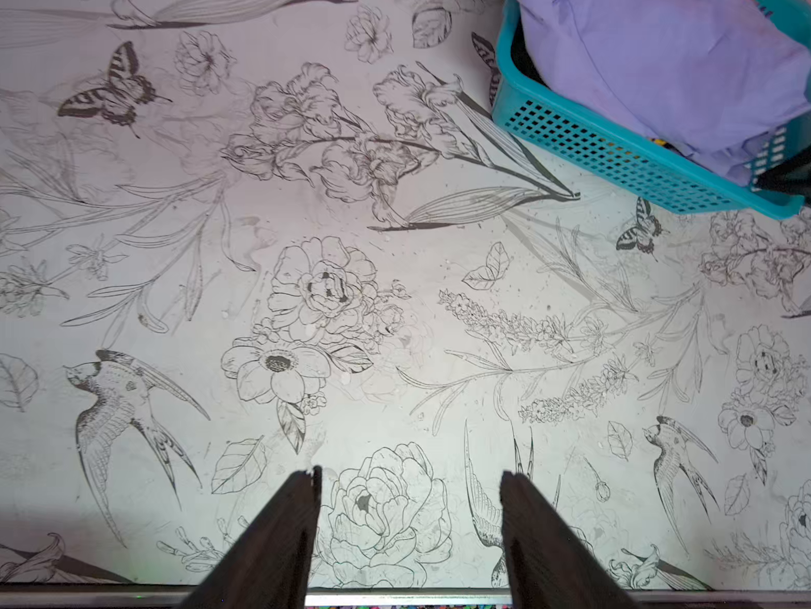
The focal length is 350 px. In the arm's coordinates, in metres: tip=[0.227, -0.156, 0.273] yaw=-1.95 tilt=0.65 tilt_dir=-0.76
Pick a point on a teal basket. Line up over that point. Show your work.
Teal basket: at (532, 112)
Where the gripper would land: (340, 383)
Gap right in the picture ≈ 0.184 m
Gap up in the picture ≈ 0.260 m
Picture right, in the arm's axes = (cos(yaw), sin(yaw)) = (cos(-1.95), sin(-1.95)) = (-0.370, -0.929)
Picture up, in the arm's axes = (-sin(yaw), cos(yaw)) = (0.929, -0.370)
Move = gap right × picture right + gap up × picture up = 0.184 × (-0.370, -0.929) + 0.260 × (0.929, -0.370) = (0.173, -0.267) m
New position = tip + move = (0.227, -0.156) + (0.173, -0.267) = (0.400, -0.423) m
Distance to move = √(0.173² + (-0.267)²) = 0.318 m
Lined up already (within 0.02 m)? 0.318 ≥ 0.02, so no
